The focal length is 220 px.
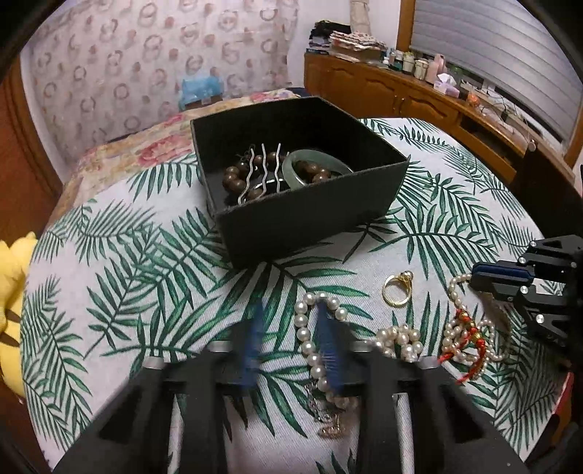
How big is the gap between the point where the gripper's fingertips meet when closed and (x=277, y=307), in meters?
0.008

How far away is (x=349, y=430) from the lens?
3.51 inches

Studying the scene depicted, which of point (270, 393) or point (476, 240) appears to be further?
point (476, 240)

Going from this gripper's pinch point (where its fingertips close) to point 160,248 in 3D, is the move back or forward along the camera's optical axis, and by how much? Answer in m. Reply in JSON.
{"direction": "forward", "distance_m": 0.023}

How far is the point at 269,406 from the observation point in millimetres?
98

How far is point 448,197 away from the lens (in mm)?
195

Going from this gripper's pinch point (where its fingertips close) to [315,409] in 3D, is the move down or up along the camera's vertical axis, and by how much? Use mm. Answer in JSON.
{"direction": "down", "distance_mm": 52}

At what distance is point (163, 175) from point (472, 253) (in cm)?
31.8

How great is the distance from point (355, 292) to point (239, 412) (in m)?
0.101

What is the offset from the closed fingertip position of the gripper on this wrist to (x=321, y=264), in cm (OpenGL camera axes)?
(2.0, 2.4, -1.8)

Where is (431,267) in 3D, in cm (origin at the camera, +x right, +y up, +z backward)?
(10.8, -1.5, -14.8)

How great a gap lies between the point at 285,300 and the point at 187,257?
0.077 meters

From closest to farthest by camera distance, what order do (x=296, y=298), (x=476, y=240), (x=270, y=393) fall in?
1. (x=270, y=393)
2. (x=296, y=298)
3. (x=476, y=240)

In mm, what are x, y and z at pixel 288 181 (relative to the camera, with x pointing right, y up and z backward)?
(-2, 48, -156)

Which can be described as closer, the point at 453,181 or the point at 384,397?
the point at 384,397

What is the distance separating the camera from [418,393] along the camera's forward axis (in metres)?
0.055

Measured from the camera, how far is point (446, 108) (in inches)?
31.23

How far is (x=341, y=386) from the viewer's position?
2.54 inches

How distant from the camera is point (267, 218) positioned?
114 millimetres

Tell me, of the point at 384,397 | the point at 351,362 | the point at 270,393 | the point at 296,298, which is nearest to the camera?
the point at 384,397

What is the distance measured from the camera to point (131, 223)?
0.167 metres

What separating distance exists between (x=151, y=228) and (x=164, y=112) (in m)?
1.919

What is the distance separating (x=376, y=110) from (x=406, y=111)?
0.830 ft

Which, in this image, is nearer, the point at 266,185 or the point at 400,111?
the point at 266,185

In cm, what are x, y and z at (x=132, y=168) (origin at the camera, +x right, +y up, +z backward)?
(-67.2, 33.9, -73.0)

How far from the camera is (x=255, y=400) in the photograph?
0.100 meters

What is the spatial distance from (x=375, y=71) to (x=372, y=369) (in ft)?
5.412
